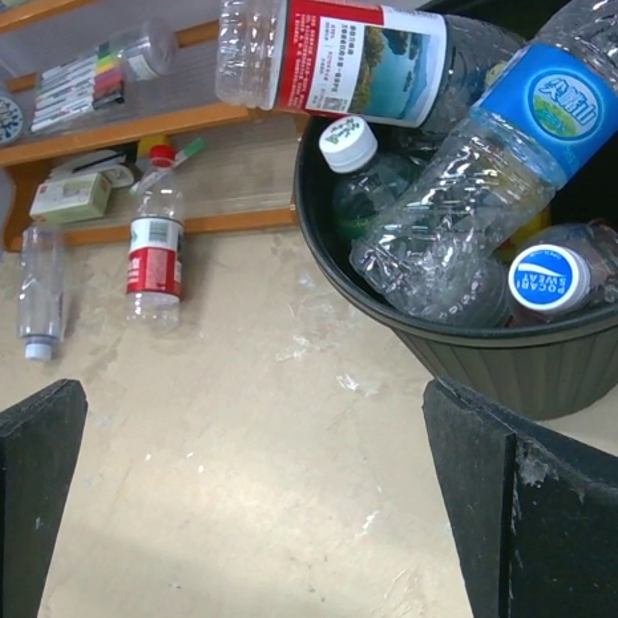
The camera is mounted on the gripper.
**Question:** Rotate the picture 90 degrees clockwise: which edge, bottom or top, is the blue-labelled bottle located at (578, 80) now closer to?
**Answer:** Bottom.

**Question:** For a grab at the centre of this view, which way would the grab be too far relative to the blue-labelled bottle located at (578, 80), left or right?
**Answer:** Left.

